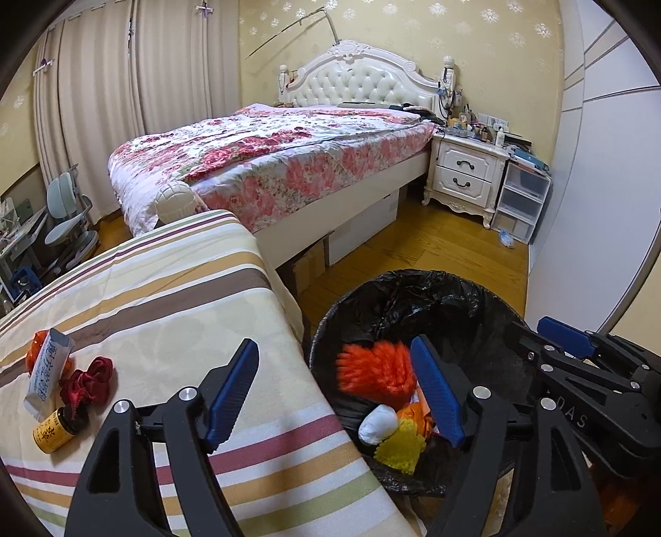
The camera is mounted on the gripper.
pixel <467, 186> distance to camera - 143.7 centimeters
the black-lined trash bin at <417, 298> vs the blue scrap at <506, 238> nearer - the black-lined trash bin
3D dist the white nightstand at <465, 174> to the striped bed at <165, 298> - 172.3 centimeters
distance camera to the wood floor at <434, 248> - 132.9 centimeters
